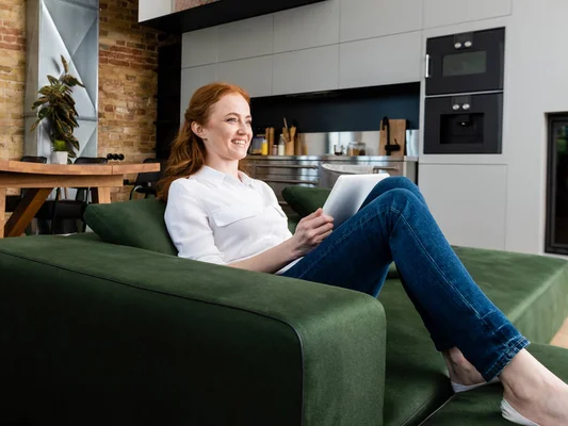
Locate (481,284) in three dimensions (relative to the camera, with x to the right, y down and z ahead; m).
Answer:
(0.68, 0.25, 1.91)

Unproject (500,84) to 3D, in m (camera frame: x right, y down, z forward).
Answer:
(1.56, -0.93, 4.00)

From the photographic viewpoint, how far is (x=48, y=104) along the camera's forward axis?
593 centimetres

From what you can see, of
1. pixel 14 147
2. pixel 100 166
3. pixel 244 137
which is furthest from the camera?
pixel 14 147

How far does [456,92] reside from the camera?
4193 millimetres

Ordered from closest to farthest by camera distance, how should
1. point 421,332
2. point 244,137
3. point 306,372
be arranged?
point 306,372 < point 421,332 < point 244,137

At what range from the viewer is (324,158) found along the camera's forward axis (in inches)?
195

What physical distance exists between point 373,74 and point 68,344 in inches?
160

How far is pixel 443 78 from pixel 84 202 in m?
2.87

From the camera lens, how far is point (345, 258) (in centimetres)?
127

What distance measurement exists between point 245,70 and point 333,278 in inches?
189

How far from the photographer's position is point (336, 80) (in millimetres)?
5021

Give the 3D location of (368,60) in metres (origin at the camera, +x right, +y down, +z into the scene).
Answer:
(0.72, -1.31, 4.76)

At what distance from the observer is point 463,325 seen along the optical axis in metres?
1.07

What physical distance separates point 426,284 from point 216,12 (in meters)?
5.04

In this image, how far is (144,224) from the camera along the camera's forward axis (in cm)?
158

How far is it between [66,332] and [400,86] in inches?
164

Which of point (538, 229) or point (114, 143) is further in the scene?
point (114, 143)

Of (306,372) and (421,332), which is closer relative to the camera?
(306,372)

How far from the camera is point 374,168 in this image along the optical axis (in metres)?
4.59

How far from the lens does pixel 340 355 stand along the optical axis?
0.85m

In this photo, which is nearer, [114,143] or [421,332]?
[421,332]

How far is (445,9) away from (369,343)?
3938 millimetres
